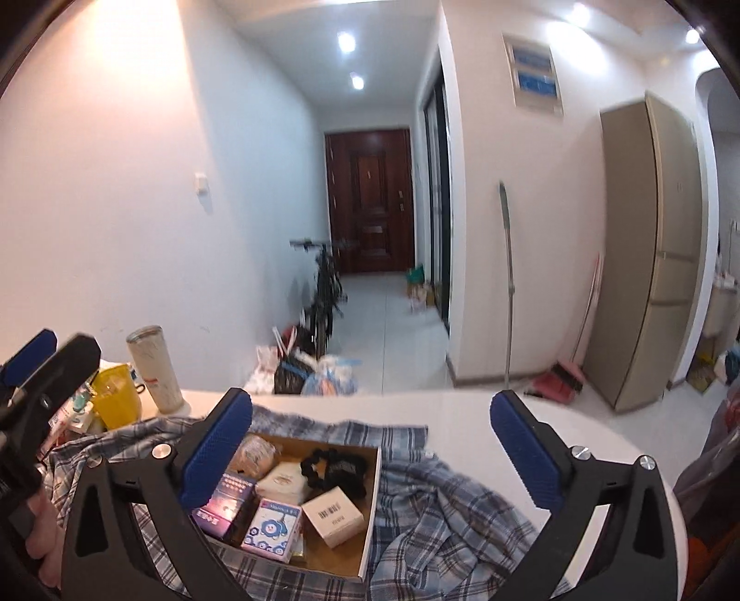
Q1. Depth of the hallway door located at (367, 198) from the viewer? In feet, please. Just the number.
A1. 12.7

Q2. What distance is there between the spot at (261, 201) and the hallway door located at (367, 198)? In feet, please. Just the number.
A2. 7.8

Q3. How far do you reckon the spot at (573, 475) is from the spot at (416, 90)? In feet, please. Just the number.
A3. 11.8

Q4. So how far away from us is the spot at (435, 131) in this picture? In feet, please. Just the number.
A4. 7.3

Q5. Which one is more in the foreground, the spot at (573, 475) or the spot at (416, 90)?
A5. spot at (573, 475)

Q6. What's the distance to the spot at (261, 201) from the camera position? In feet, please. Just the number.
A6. 5.9

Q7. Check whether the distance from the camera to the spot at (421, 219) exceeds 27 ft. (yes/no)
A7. no

